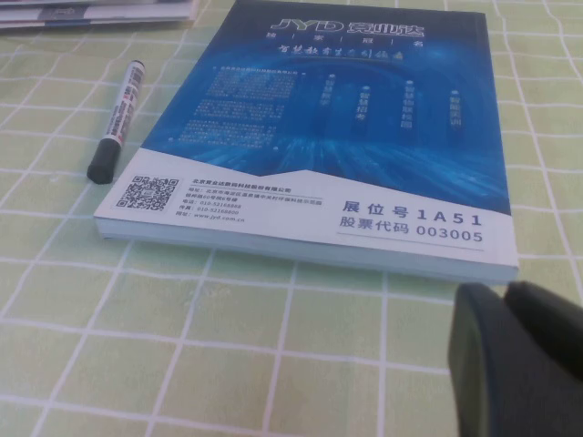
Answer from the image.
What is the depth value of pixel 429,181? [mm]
Roughly 298 mm.
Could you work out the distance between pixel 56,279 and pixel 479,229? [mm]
Roughly 220 mm.
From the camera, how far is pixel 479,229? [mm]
Roughly 270 mm.
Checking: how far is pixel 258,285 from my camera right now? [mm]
Roughly 288 mm.
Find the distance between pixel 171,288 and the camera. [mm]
Roughly 289 mm.
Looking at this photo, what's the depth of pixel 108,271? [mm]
Roughly 299 mm.
